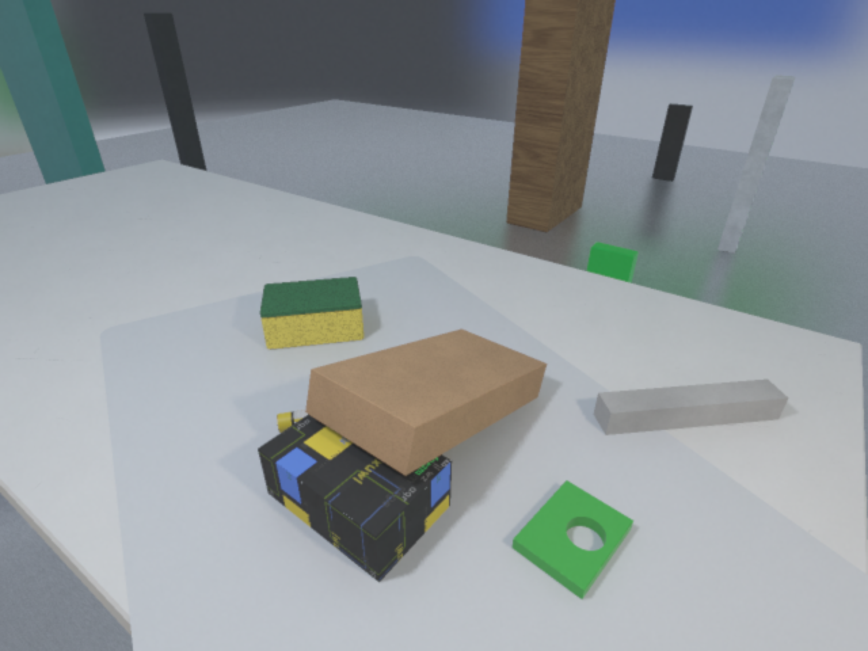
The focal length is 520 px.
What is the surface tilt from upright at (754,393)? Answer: 88 degrees
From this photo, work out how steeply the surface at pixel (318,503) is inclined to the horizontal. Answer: 89 degrees
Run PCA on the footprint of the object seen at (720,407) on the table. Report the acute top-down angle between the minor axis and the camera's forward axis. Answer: 8 degrees
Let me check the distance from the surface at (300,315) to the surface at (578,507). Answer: 28.6 centimeters
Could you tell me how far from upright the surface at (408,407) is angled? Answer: 73 degrees
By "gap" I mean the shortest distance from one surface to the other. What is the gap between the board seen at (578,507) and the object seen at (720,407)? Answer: 6.6 centimeters
